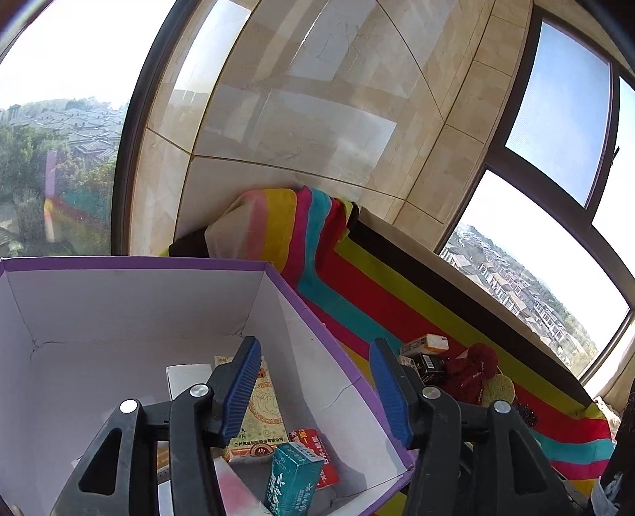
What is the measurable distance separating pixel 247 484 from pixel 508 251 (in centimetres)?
98.0

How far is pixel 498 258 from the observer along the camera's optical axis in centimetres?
75.4

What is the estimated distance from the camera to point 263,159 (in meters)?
0.264

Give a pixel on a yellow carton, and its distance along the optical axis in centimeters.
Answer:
(260,412), 16.6 centimeters

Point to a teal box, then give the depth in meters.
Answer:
(293,482), 0.105 meters

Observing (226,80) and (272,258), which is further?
(272,258)

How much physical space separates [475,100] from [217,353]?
2.819 ft

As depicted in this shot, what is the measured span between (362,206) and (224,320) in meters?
0.371

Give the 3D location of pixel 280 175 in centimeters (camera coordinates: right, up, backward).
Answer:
(-4.5, 10.2, -29.8)

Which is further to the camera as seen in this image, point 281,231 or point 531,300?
point 531,300

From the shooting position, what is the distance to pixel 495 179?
71.1 centimetres

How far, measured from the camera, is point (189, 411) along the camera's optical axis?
58 millimetres

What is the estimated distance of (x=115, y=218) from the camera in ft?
1.055

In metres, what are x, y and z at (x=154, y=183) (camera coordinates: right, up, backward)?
(-0.199, 0.095, -0.256)

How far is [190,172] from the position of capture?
20.7 cm

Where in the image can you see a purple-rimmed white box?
(302, 305)

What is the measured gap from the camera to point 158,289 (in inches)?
7.77

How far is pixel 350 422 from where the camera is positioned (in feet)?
0.542

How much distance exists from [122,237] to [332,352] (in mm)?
393

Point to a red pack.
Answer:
(314, 445)

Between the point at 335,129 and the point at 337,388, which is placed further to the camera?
the point at 335,129
